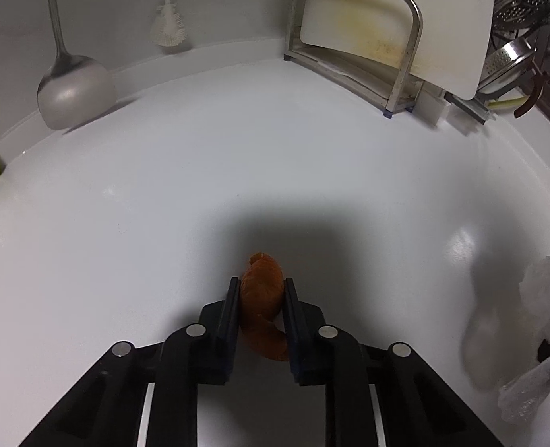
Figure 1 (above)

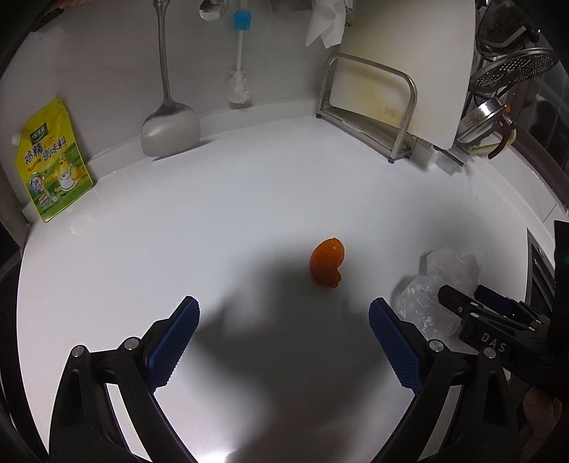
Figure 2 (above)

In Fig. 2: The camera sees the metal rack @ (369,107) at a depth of 33.5 centimetres.
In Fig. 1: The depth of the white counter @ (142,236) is 14.1 centimetres.
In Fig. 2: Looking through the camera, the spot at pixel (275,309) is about 17.1 centimetres away.
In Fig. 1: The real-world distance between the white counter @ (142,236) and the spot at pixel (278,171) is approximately 11.0 centimetres.
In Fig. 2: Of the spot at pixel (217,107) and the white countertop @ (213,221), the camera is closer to the white countertop @ (213,221).
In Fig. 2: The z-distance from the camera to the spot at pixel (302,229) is 22.8 centimetres.
